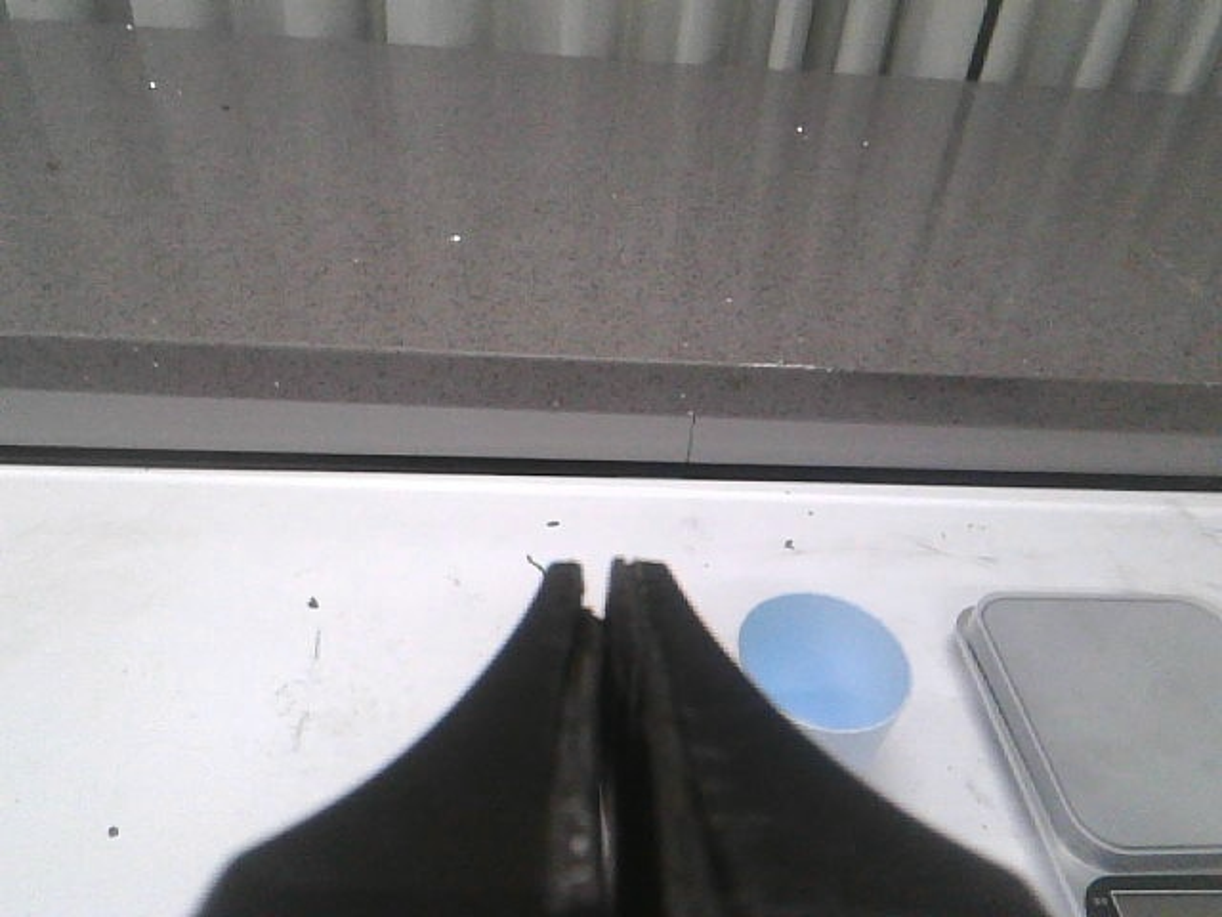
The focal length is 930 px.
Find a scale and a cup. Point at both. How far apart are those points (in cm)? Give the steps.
Scale: pixel (1100, 686), depth ~ 45.7 cm
Cup: pixel (821, 658), depth ~ 44.6 cm
Offset in the image plane ~ 13.8 cm
Depth offset = 45.7 - 44.6 = 1.1 cm
Total distance = sqrt(offset in the image plane**2 + depth offset**2) = sqrt(13.8**2 + 1.1**2) = 13.8 cm
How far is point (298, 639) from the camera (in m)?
0.495
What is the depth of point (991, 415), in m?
0.595
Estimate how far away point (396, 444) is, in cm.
60.4
